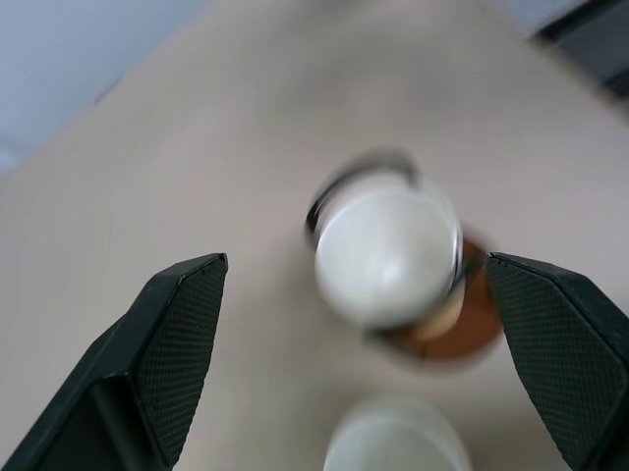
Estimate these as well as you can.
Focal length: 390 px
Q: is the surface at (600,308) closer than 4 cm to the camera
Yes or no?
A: No
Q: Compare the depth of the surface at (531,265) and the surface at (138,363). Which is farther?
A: surface at (531,265)
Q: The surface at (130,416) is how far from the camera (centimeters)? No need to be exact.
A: 6
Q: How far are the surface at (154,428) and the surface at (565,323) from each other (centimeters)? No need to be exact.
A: 7
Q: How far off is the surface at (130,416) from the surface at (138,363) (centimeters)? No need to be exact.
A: 1
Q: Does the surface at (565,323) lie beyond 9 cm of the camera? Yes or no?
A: No
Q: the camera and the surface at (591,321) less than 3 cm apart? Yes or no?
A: No
